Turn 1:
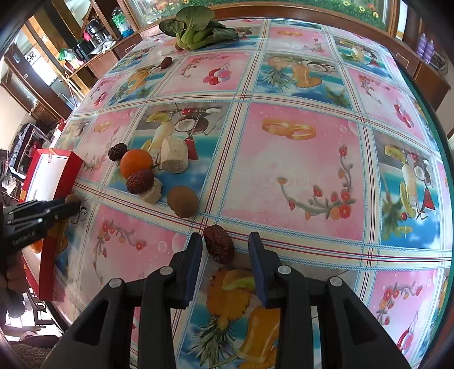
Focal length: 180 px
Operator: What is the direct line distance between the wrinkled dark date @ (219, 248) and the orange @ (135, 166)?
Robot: 102 mm
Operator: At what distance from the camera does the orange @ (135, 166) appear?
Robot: Approximately 143 mm.
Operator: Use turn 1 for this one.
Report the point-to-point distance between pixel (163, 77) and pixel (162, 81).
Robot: Roughly 17 mm in a straight line.
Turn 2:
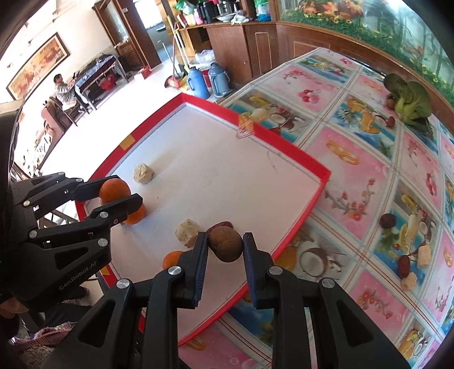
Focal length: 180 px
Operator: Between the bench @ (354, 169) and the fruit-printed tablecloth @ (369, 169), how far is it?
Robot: Roughly 27 mm.
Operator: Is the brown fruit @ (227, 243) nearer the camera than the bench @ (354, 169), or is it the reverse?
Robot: Looks like the brown fruit.
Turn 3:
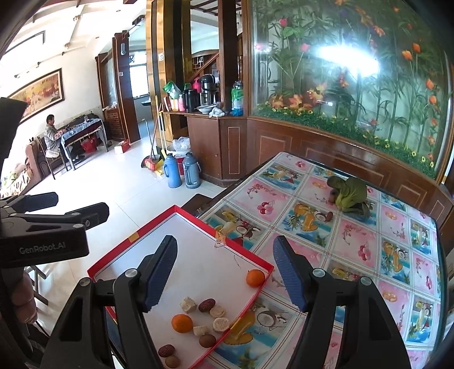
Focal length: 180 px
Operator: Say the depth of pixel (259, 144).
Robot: The camera is 1477 mm from pixel (259, 144).
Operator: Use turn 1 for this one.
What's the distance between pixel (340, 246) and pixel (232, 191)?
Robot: Just about 101 mm.
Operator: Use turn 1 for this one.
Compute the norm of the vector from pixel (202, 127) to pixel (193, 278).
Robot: They're about 146 mm apart.
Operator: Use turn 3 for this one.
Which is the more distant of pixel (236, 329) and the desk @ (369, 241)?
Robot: The desk @ (369, 241), I'd say.
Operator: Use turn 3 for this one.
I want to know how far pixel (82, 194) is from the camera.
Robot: About 1761 mm from the camera.
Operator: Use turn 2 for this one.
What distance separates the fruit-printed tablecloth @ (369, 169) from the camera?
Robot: Somewhere near 179 mm.
